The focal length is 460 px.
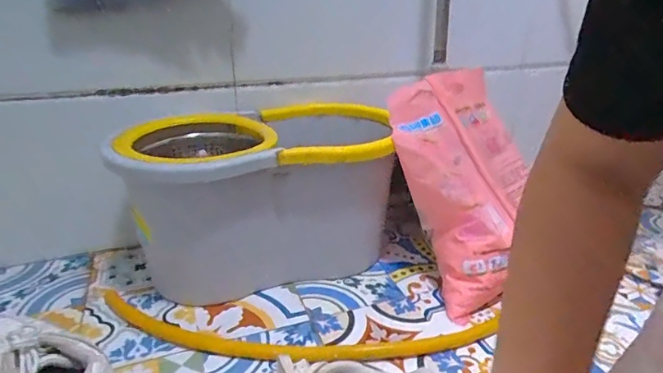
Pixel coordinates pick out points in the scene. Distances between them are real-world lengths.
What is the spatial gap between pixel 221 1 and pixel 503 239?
573mm

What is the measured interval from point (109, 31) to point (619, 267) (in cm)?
75.7

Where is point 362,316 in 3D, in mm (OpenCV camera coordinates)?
(43, 182, 645)

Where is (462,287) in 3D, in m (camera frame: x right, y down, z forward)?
(0.180, 0.139, 0.634)

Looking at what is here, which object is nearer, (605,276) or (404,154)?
(605,276)

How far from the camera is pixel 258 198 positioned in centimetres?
61.5

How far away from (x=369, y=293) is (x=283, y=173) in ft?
0.756

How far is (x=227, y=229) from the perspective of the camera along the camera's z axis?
0.627 meters

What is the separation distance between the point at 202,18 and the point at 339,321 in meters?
0.537

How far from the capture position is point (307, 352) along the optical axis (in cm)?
56.6

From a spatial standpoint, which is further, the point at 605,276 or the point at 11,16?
the point at 11,16

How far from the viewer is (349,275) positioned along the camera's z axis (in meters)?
0.747

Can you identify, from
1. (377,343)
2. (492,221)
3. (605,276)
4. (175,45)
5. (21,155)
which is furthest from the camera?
(175,45)

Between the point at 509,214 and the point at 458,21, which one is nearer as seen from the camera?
the point at 509,214

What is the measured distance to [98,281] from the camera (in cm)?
71.4

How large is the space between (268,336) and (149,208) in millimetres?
228

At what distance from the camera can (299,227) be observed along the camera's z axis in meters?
0.681

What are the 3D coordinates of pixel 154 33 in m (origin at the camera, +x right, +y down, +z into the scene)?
(-0.293, -0.253, 0.762)

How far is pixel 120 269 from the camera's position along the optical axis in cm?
73.9

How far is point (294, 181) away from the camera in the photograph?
625 mm

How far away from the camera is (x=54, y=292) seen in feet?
2.254

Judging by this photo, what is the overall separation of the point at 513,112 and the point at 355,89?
340mm

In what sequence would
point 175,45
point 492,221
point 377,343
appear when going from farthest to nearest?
point 175,45, point 492,221, point 377,343
